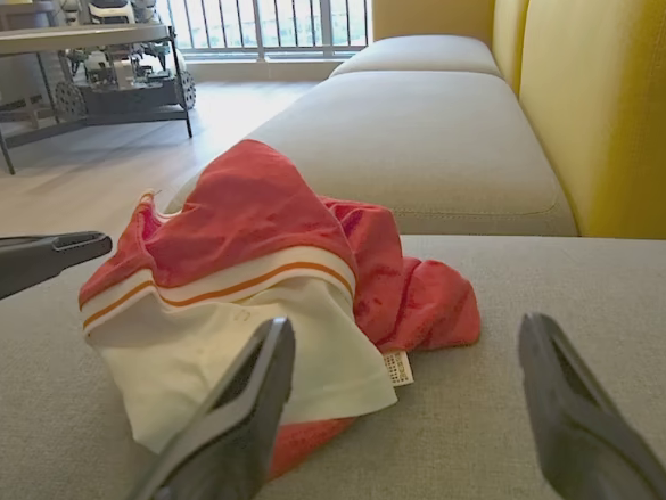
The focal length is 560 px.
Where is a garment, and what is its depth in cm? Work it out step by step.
Position in the image: (266, 252)
Endpoints: (122, 392), (393, 219)
Span in pixels = sqrt((393 - 122)^2 + (392 - 219)^2) = 322 px
True span: about 16.7 cm
Depth = focal length * true span / span in pixels = 560 * 16.7 / 322 = 29.0 cm
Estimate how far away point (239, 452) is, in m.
0.08
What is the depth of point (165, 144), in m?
2.38
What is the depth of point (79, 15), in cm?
269.8
